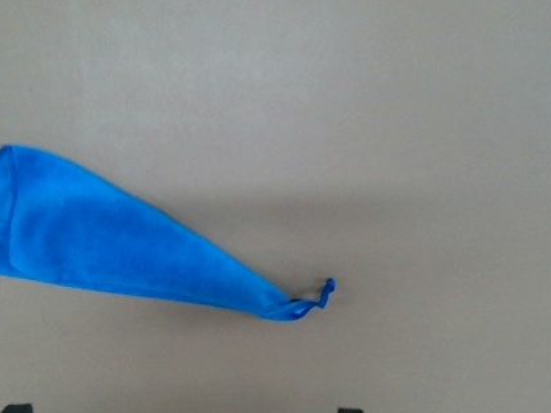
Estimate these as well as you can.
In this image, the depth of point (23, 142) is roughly 17.6 inches.
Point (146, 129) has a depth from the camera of 18.0 inches.
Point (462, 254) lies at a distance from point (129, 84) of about 13.7 inches.
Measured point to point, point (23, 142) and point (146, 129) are 4.5 inches apart.
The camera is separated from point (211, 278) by 18.5 inches.
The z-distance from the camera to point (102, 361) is 19.1 inches.
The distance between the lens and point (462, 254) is 19.9 inches.
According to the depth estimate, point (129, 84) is 17.7 inches from the camera.
